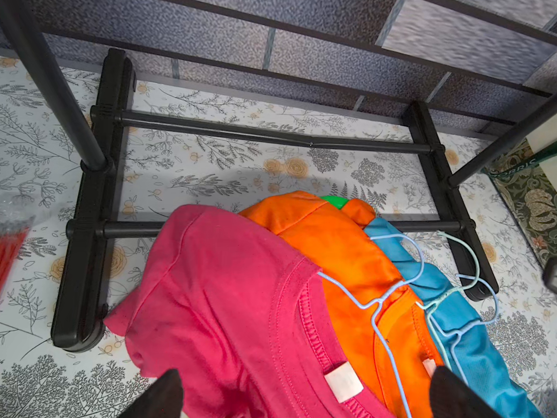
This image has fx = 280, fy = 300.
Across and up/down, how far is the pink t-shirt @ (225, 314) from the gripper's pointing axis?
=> Left: 2.7 inches and down: 3.7 inches
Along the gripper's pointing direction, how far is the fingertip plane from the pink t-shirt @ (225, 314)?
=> Roughly 4.9 inches
